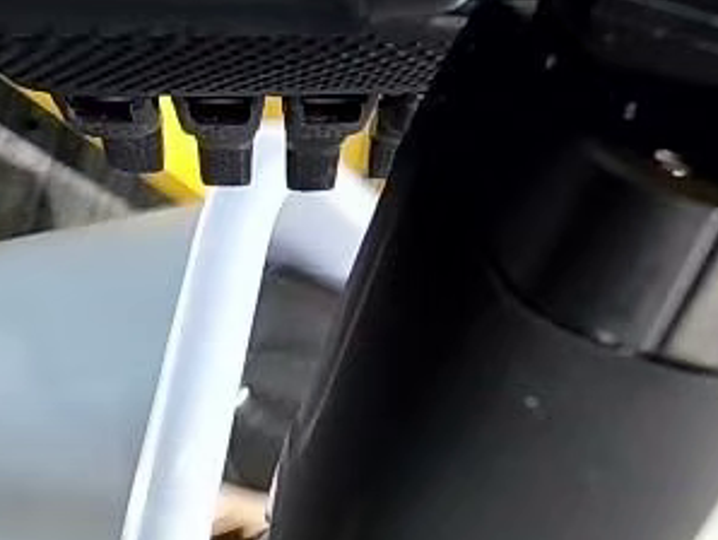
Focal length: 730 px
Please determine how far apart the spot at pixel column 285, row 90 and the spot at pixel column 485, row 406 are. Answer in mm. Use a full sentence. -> The straight-line distance between the spot at pixel column 285, row 90 and the spot at pixel column 485, row 406 is 47 mm.
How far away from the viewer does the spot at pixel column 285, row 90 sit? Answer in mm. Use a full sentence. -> Measured from the camera, the spot at pixel column 285, row 90 is 94 mm away.
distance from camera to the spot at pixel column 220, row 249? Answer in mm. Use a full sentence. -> The depth at the spot at pixel column 220, row 249 is 270 mm.
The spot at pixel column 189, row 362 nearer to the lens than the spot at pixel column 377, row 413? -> No.
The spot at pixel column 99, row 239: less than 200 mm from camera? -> No.
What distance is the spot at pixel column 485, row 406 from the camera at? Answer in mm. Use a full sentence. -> In this image, the depth of the spot at pixel column 485, row 406 is roughly 73 mm.
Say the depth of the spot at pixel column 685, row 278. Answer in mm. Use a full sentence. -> The camera sees the spot at pixel column 685, row 278 at a depth of 63 mm.
